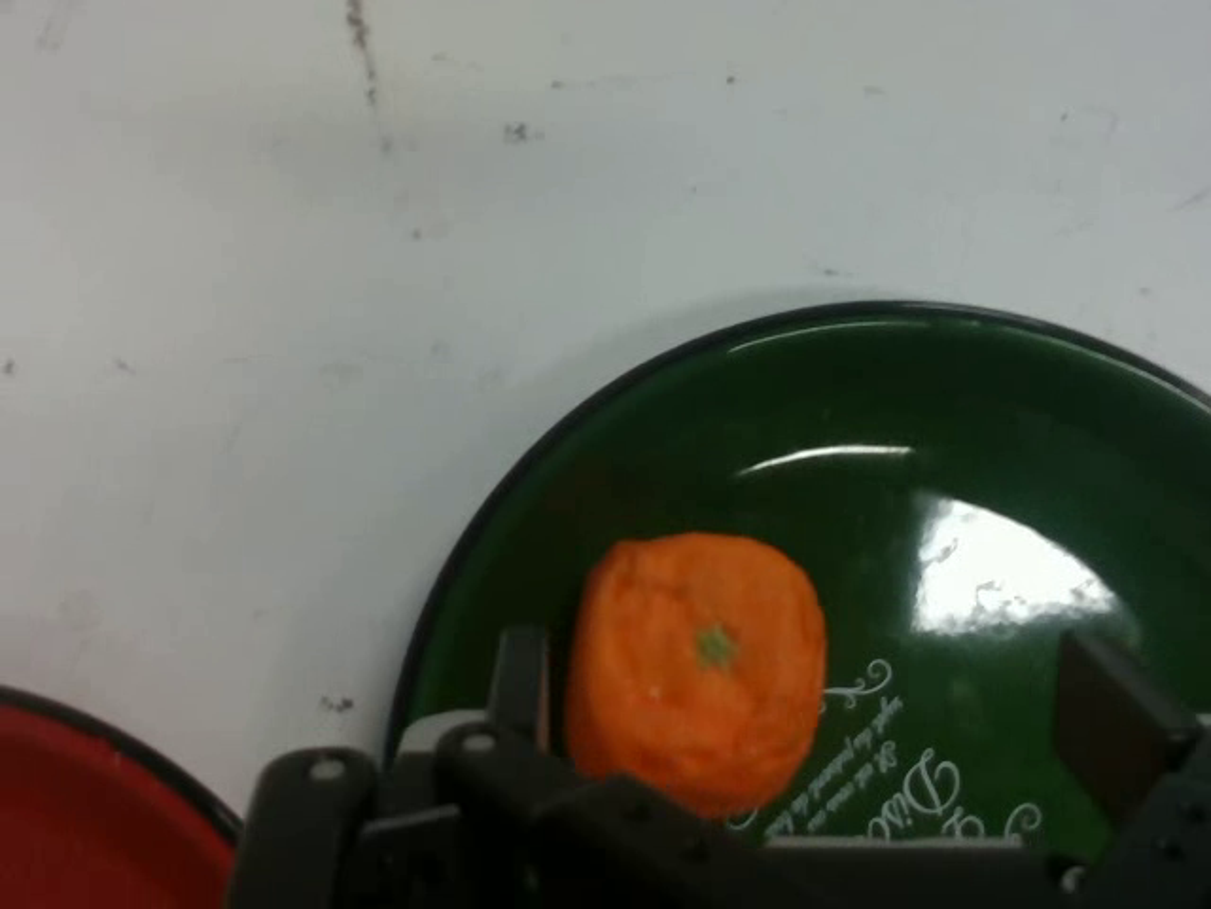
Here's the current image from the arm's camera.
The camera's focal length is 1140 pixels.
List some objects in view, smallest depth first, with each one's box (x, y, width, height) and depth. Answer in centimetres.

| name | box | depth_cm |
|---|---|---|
| red plate | [0, 687, 238, 222] | 23.9 |
| green plate | [388, 303, 823, 553] | 28.4 |

